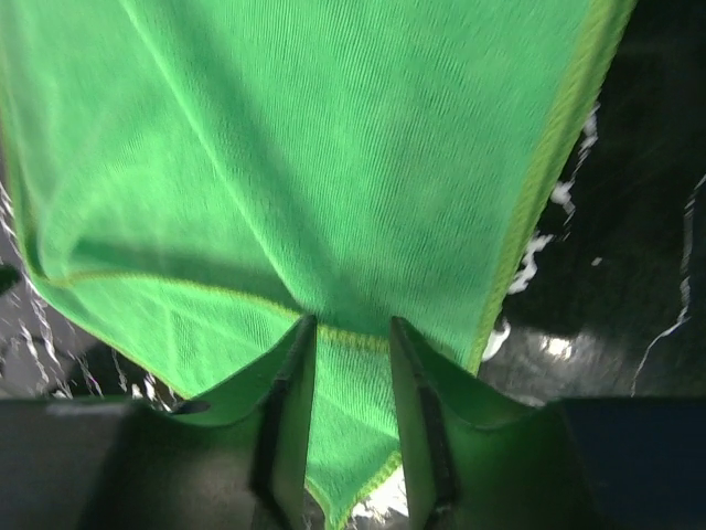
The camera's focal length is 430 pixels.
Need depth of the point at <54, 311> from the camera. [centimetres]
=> 32.2 centimetres
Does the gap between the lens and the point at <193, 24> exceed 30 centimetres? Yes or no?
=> No
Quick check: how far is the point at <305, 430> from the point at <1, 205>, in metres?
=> 0.324 metres
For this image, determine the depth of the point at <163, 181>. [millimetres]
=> 207 millimetres
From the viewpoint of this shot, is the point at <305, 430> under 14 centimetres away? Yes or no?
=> Yes
